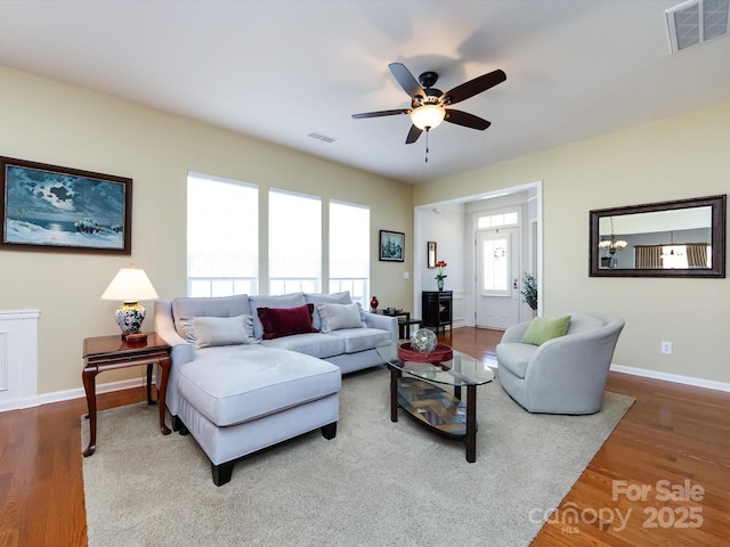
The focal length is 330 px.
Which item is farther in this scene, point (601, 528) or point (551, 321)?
point (551, 321)

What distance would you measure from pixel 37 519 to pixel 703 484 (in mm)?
3319

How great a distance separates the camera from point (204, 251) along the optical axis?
12.5 feet

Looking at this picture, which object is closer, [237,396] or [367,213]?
[237,396]

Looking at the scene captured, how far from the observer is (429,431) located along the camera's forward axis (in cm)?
232

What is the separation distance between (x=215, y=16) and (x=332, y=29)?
0.76 meters

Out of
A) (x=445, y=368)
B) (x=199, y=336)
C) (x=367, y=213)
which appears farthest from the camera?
(x=367, y=213)

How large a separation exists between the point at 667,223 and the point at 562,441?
2912 millimetres

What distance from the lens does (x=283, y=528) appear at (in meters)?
1.46

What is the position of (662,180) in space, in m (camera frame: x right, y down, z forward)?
(3.26, -1.02, 3.65)

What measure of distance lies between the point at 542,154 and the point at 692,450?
3.63 metres

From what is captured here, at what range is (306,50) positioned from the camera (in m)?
2.50

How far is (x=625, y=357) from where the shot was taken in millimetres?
3893

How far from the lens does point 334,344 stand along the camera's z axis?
3.38 m

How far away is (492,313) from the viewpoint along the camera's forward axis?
7.11 m

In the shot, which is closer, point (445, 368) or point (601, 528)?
point (601, 528)

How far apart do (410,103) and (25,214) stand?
354cm

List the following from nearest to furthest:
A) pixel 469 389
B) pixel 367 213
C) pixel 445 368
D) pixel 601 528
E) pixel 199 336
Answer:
pixel 601 528 → pixel 469 389 → pixel 445 368 → pixel 199 336 → pixel 367 213

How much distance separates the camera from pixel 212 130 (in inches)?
151

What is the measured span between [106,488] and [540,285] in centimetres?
475

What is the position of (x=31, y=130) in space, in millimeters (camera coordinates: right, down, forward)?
(-2846, -1221, 2838)

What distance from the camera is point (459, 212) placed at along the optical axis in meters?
7.42

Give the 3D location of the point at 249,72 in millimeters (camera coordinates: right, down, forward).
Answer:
(-963, -1674, 2768)
